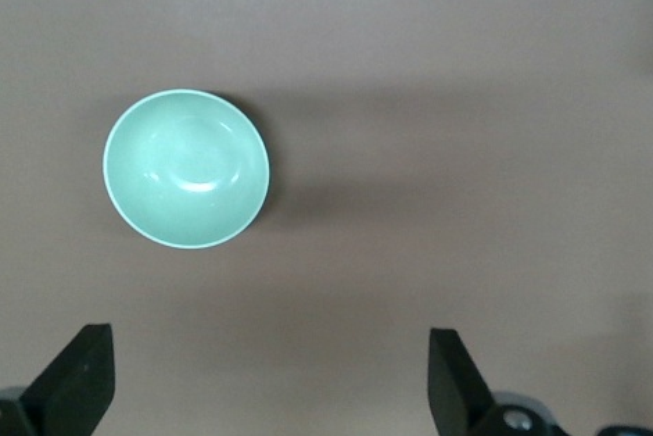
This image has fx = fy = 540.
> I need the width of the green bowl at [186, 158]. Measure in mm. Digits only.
135
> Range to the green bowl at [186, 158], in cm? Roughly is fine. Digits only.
48
